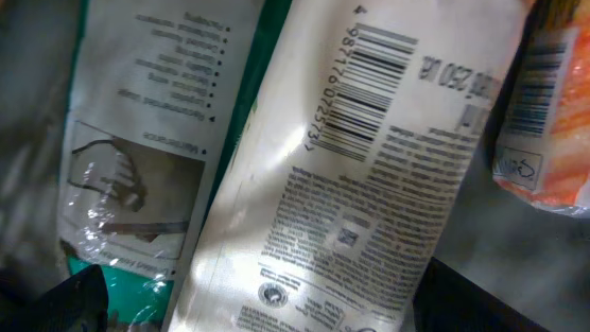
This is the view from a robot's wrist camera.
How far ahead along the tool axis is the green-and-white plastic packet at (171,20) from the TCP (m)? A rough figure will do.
approximately 0.06 meters
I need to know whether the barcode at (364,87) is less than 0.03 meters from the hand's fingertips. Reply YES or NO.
NO
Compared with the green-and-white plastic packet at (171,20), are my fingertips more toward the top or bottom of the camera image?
bottom
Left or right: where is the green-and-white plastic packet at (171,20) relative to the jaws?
left
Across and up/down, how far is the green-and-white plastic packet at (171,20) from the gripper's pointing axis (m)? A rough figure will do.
left: 0.03 meters, up: 0.06 meters
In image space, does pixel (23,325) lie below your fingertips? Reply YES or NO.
YES
